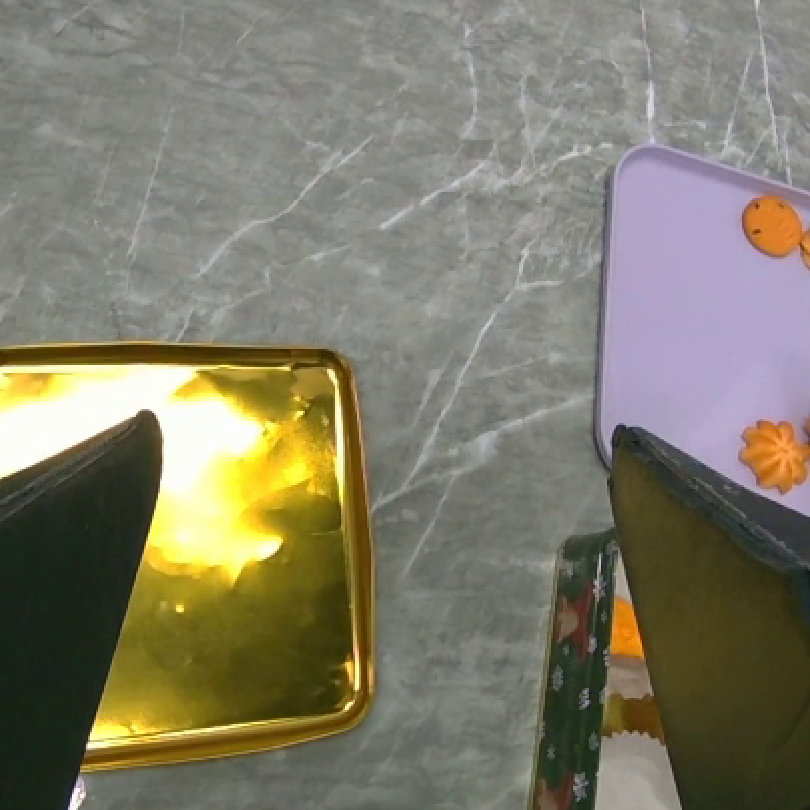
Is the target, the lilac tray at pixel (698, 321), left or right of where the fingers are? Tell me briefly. The lilac tray at pixel (698, 321)? right.
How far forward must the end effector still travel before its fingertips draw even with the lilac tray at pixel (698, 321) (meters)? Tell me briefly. 0.232 metres more.
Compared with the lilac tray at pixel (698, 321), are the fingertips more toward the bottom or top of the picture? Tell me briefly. The fingertips are nearer the bottom of the picture than the lilac tray at pixel (698, 321).
